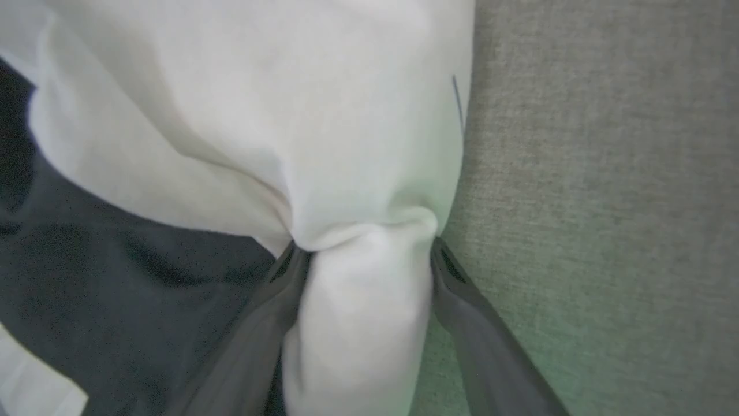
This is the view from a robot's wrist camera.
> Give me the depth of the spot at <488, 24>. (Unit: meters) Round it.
0.09 m
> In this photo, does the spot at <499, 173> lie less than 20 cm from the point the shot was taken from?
yes
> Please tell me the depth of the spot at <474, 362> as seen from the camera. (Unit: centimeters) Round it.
7 cm
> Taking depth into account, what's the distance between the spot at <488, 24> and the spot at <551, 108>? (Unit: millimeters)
35 mm
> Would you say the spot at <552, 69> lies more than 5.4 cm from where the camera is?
yes
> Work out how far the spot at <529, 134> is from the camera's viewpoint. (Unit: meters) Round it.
0.09 m
